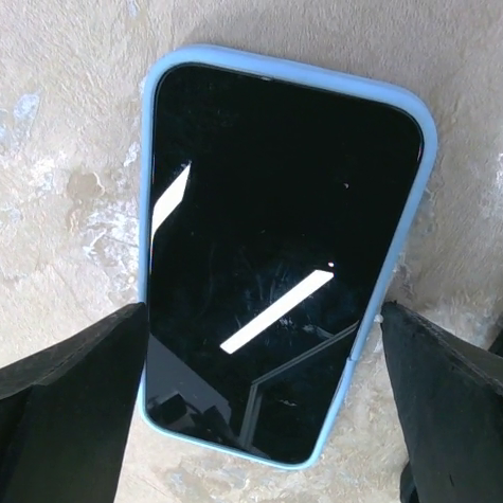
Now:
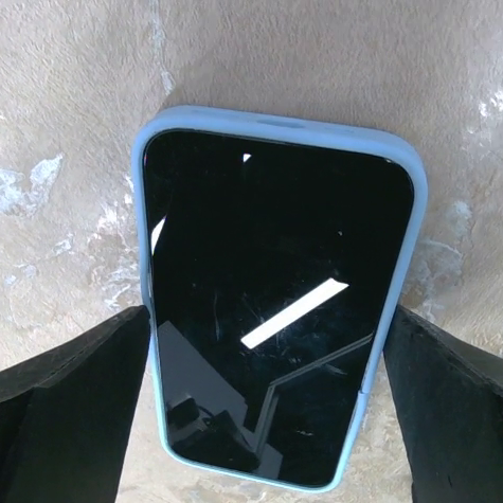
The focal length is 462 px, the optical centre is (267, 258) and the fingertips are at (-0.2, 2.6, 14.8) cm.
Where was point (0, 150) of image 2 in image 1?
out of view
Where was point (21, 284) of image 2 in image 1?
[7, 229]
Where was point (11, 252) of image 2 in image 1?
out of view
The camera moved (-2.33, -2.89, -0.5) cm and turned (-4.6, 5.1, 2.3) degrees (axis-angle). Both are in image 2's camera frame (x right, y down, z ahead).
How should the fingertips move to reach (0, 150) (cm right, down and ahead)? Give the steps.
In image 1: out of view, so can't triangulate
Depth by eye ≈ 13.3 cm
Right of the camera = (x − centre x) × depth / focal length = (0 − 267) × 13.3 / 462 = -7.7 cm
Down from the camera = (y − centre y) × depth / focal length = (150 − 258) × 13.3 / 462 = -3.1 cm
From the fingertips = (right, down, depth) − fingertips = (-7.7, -3.1, 13.3) − (-0.2, 2.6, 14.8) = (-7.5, -5.7, -1.5) cm
If I closed now, would that point be between the fingertips? no
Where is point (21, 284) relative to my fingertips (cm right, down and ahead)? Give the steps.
In image 1: (7, 229)
Lens distortion: small
Without the rotation = (7, 229) rotated by (4.6, -5.1, -2.3) degrees = (-54, 201)
Parallax in y = 201 − 284 = -83 px
Pixels from centre = 201 − 258 = -57 px
Depth = (focal length × move down − pixels from centre × move ahead) / parallax = (462 × (-2.89) − (-57) × (-0.5)) / (-83) = (-1335.18 − 28.5) / (-83) = -1363.68 / (-83) = 16.4 cm
Right of the camera = (x − centre x) × depth / focal length = (21 − 267) × 16.4 / 462 = -8.7 cm
Down from the camera = (y − centre y) × depth / focal length = (284 − 258) × 16.4 / 462 = 0.9 cm
From the fingertips = (right, down, depth) − fingertips = (-8.7, 0.9, 16.4) − (-0.2, 2.6, 14.8) = (-8.5, -1.7, 1.6) cm
If I closed now, would that point be between the fingertips? no
